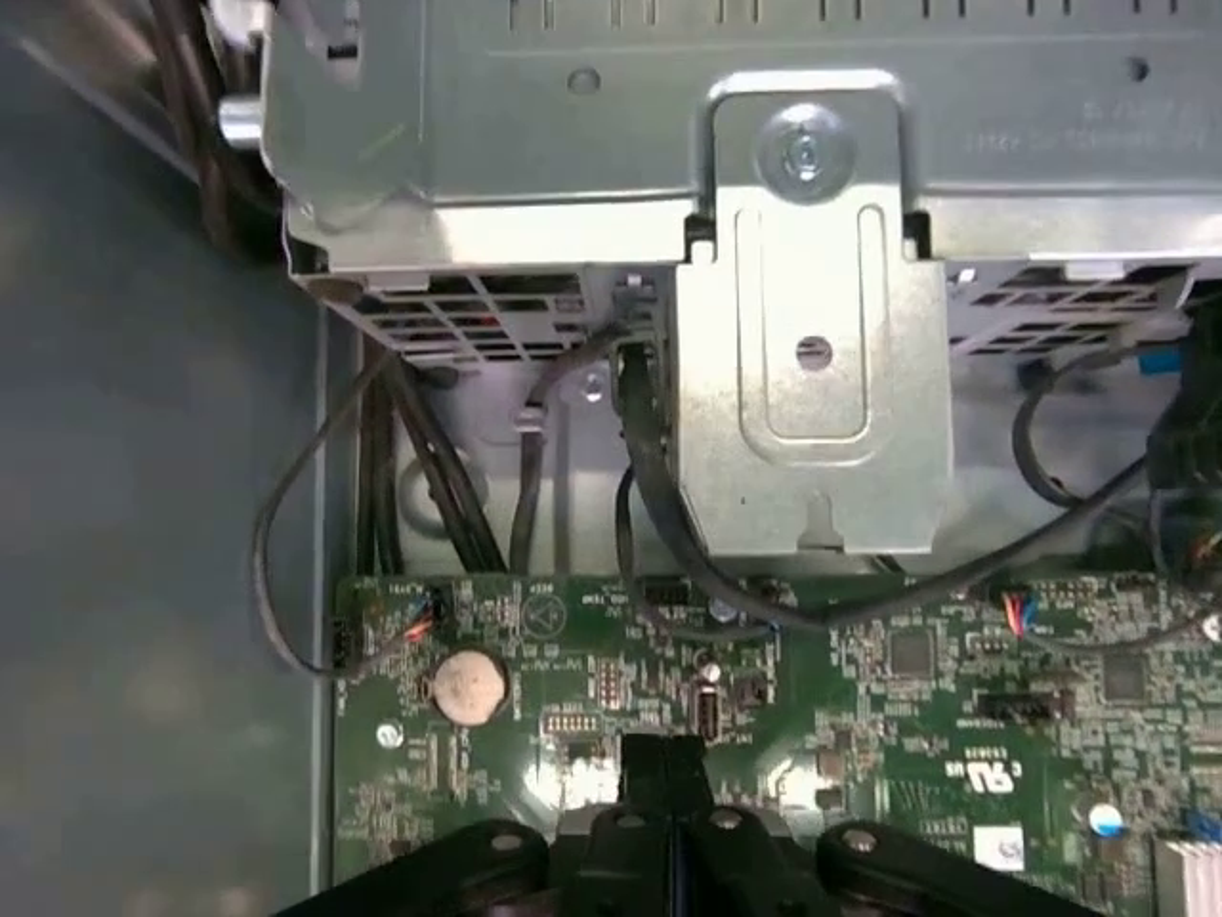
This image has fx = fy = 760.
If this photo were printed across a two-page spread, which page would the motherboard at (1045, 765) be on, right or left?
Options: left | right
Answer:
right
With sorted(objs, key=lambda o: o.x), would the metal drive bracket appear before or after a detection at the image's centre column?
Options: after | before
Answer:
after
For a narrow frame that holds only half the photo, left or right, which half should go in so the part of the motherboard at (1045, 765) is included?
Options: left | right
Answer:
right
